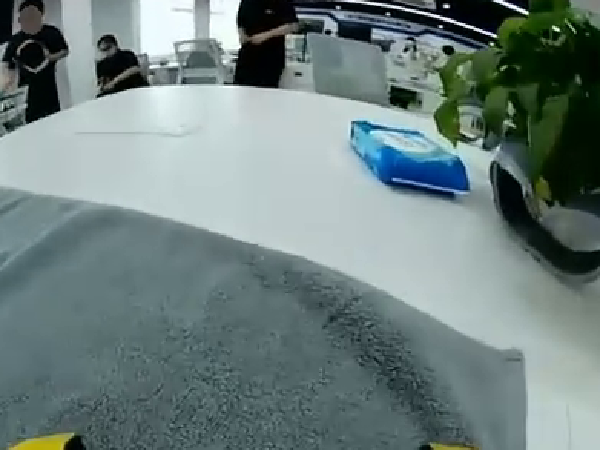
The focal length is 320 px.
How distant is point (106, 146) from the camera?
1.305ft

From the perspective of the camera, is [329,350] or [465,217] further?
[465,217]

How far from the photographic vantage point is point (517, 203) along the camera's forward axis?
28.2cm

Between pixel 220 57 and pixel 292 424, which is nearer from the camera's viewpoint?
pixel 292 424

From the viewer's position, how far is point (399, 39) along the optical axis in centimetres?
457.1

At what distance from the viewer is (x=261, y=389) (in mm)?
120

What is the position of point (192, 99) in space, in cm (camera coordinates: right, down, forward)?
(-25.4, -33.1, 75.0)

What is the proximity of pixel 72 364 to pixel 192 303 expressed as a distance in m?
0.07

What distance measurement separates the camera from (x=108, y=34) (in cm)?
222.3

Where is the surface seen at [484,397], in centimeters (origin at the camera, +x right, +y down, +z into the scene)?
(9.6, 7.7, 12.6)

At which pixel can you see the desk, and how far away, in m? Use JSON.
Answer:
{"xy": [249, 177], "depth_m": 0.312}

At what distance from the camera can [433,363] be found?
137 mm

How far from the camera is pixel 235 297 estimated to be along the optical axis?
0.17 m

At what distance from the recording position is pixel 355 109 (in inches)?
29.66

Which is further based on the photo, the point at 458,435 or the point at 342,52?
the point at 342,52

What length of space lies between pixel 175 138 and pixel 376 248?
329 mm

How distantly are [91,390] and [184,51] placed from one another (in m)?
2.93

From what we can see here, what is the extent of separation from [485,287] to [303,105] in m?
0.62
